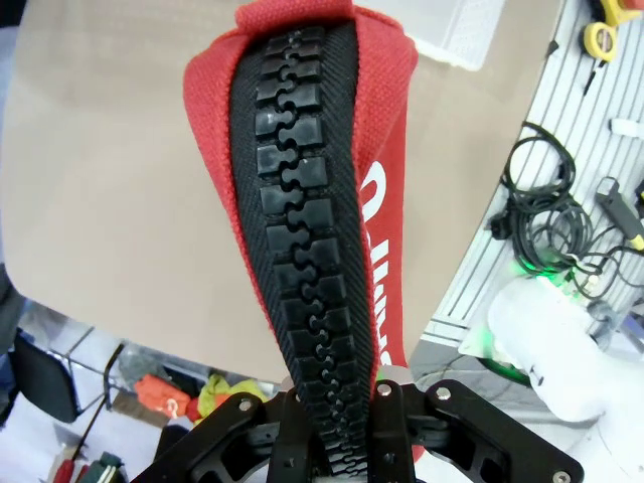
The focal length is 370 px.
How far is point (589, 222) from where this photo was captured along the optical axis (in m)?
0.49

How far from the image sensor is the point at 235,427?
0.304 feet

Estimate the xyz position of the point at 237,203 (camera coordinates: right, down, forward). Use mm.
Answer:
(-18, -9, 73)

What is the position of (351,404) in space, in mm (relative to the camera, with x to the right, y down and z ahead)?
(7, 38, 84)

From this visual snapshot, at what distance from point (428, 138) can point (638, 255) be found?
1.884ft

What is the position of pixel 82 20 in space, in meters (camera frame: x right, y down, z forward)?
(-0.261, -0.244, 0.274)

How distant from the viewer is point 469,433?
0.09m

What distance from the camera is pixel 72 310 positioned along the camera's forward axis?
420 millimetres

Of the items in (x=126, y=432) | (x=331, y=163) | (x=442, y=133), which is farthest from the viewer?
(x=126, y=432)

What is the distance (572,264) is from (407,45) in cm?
56.7

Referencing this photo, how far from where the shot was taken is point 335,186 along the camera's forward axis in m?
0.07

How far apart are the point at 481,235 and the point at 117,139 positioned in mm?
517

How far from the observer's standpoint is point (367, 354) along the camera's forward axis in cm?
8.1

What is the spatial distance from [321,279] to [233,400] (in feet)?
0.19

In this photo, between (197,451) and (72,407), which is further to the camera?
(72,407)

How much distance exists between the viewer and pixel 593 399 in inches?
13.43

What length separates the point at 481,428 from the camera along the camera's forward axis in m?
0.08

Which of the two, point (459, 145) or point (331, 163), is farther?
point (459, 145)

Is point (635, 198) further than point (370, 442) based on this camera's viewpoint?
Yes

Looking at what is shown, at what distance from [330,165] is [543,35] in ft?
1.29

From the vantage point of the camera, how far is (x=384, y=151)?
139 millimetres

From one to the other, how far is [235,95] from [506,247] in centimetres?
56.4

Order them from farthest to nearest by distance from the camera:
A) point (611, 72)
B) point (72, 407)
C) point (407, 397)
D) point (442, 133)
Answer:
point (72, 407)
point (611, 72)
point (442, 133)
point (407, 397)
